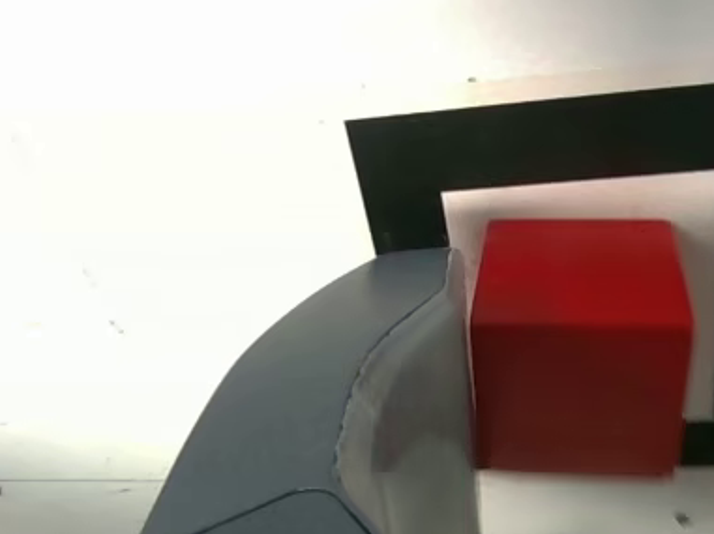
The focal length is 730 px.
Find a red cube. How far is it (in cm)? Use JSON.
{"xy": [580, 321], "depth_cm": 13.2}
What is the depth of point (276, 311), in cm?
18.7
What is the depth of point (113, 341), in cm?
20.1
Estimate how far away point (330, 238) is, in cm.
17.3
